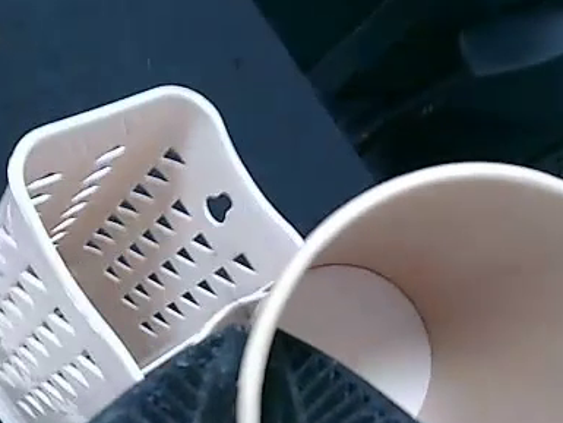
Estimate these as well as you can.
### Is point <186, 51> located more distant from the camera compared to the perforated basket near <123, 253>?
Yes

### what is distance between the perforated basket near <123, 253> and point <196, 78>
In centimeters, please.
14.9cm or so.

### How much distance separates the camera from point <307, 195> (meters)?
About 0.446m.

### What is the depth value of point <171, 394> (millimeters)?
I'd estimate 108mm.

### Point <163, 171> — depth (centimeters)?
That's 28.7cm.

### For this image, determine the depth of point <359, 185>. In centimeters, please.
Depth: 47.0cm.

